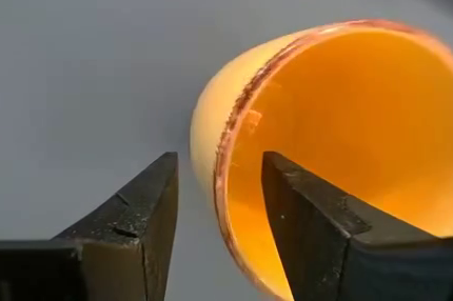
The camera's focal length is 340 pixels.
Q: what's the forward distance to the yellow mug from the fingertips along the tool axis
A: 21 mm
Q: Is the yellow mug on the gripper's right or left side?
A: Right
